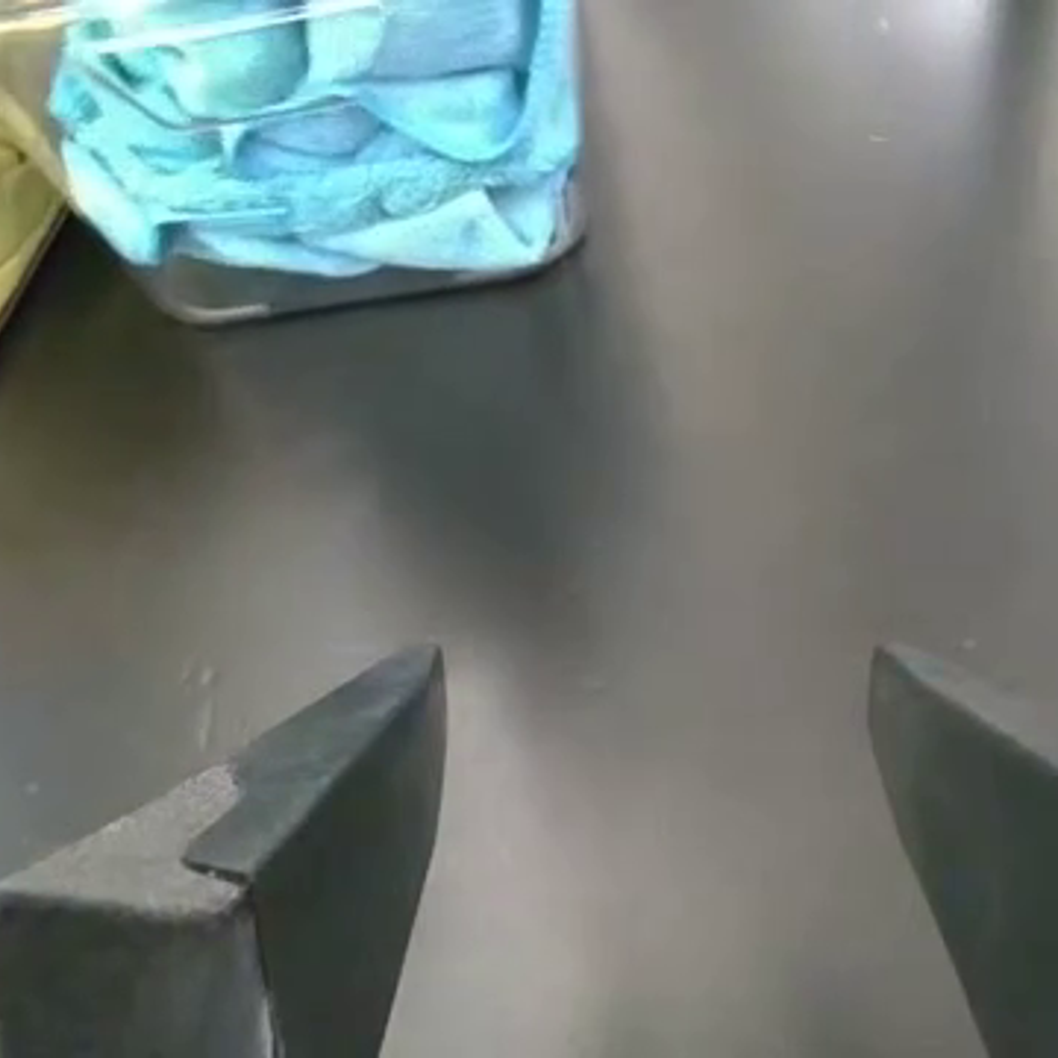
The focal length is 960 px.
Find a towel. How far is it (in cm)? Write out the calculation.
Position in the image: (401, 166)
Edges: (66, 138), (577, 138)
Size in the image = 577 − 66 = 511 px
Real size ≈ 13.5 cm
Depth = focal length × real size ÷ size in the image = 960 × 13.5 ÷ 511 = 25.4 cm
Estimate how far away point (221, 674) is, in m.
0.232
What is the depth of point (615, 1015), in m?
0.177
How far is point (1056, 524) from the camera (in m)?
0.221
